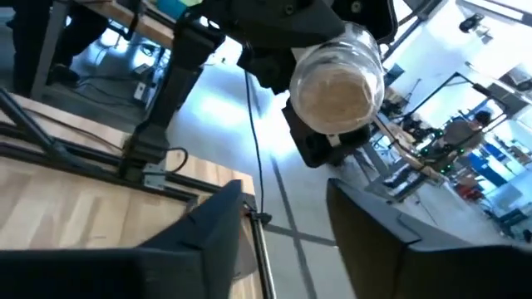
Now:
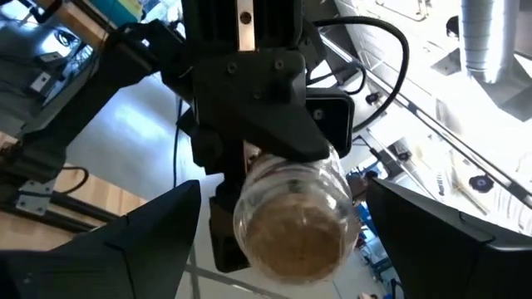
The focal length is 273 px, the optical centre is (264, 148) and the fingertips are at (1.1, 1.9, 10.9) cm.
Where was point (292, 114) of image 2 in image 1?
[315, 10]
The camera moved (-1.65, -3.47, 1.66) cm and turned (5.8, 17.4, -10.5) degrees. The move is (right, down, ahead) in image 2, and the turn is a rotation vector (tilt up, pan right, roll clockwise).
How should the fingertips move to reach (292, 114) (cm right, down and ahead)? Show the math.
Match in image 1: (315, 10)
Lens distortion: small
Corrected for the turn = (315, 10) rotated by (-5.8, -17.4, 10.5) degrees = (252, 49)
Parallax in y = 49 - 114 = -65 px
Pixels from centre = 49 - 148 = -99 px
Depth = (focal length × move down - pixels from centre × move ahead) / parallax = (273 × (-3.47) - (-99) × 1.66) / (-65) = (-947.31 - (-164.34)) / (-65) = -782.97 / (-65) = 12.0 cm
Right of the camera = (x - centre x) × depth / focal length = (292 - 264) × 12.0 / 273 = 1.2 cm
Down from the camera = (y - centre y) × depth / focal length = (114 - 148) × 12.0 / 273 = -1.5 cm
Offset = (right, down, depth) - fingertips = (1.2, -1.5, 12.0) - (1.1, 1.9, 10.9) = (0.1, -3.4, 1.1) cm
Is that point where the fingertips would close? no
